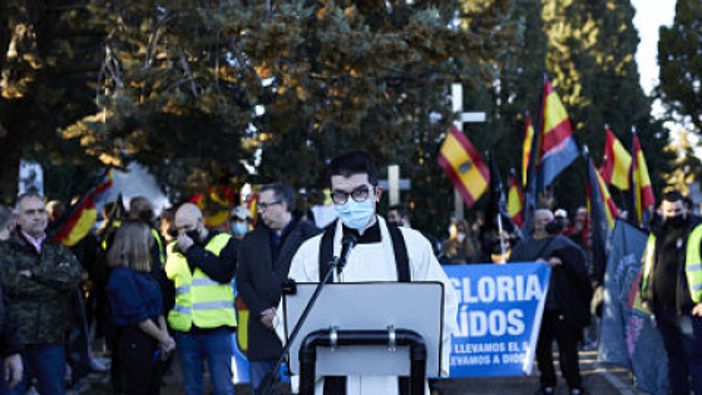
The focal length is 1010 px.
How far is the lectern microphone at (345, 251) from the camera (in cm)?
390.4
